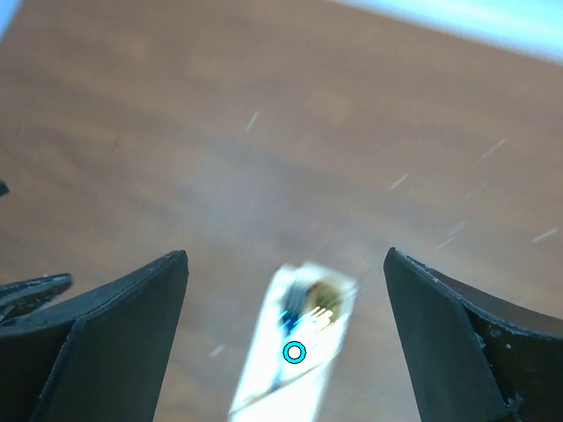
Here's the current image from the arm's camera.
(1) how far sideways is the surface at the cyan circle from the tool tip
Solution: 0.008 metres to the right
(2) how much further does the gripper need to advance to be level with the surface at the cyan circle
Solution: 0.042 metres
